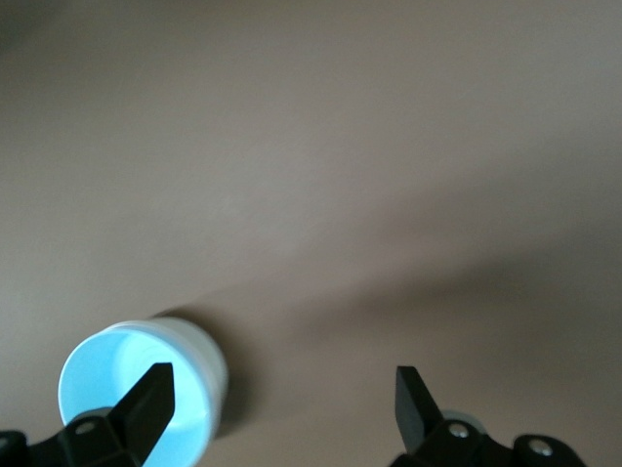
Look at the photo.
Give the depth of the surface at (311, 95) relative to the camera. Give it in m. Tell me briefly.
I'd estimate 0.286 m.

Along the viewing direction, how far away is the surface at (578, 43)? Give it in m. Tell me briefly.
I'd estimate 0.248 m.

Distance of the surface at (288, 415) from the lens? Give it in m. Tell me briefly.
Its depth is about 0.312 m.

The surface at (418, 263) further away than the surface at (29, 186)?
Nope

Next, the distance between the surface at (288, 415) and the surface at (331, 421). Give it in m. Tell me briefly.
About 0.036 m, straight-line.

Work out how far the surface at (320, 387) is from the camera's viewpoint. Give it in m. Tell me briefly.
It's about 0.305 m away.

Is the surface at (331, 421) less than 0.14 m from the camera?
Nope

